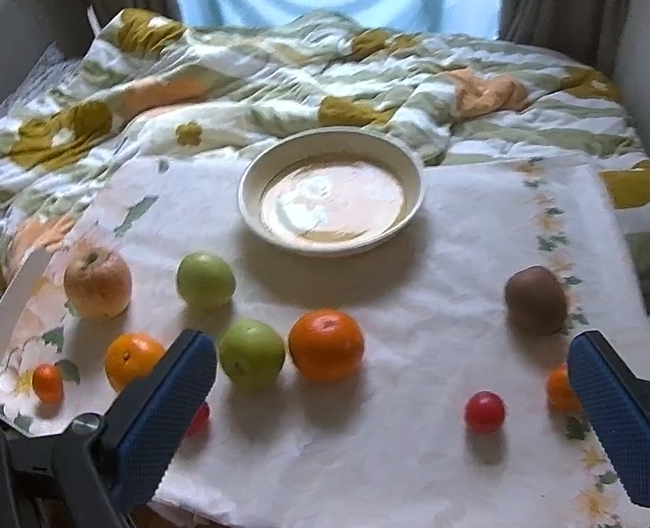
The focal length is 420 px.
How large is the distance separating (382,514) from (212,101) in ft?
3.28

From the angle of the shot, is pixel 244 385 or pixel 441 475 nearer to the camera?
pixel 441 475

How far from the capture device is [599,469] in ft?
0.78

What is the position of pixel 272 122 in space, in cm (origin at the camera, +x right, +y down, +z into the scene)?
(-12.0, -30.6, 87.6)

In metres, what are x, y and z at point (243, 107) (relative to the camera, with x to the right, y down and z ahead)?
(-0.192, -0.343, 0.884)

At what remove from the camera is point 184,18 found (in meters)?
1.45

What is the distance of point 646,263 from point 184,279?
0.63 meters

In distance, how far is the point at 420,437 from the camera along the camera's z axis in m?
0.29

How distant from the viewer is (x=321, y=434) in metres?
0.30

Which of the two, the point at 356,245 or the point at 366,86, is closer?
the point at 356,245

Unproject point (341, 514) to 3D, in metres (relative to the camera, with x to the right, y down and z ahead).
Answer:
(0.005, 0.175, 0.255)

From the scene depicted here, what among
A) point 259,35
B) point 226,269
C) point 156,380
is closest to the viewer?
point 156,380

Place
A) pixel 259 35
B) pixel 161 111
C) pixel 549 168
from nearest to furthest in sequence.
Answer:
pixel 549 168, pixel 161 111, pixel 259 35

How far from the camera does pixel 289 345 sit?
316 mm

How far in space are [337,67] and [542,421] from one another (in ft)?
3.59

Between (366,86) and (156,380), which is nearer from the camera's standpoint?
(156,380)

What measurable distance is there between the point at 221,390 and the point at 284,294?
10.7cm

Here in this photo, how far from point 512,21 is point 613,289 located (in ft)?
4.28

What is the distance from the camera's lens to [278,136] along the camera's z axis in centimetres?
88.4

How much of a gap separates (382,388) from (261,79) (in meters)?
0.92

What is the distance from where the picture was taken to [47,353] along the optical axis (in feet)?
1.18

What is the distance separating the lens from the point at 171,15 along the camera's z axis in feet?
4.53

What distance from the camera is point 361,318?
1.183ft
